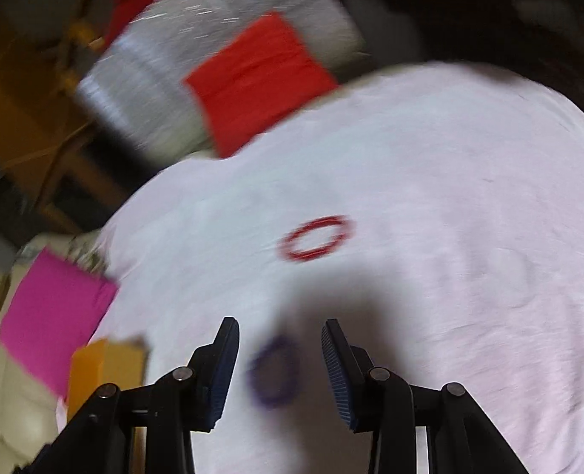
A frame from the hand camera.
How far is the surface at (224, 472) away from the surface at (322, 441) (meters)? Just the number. 0.097
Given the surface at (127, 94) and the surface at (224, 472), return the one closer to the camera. surface at (224, 472)
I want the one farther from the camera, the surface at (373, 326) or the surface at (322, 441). surface at (373, 326)
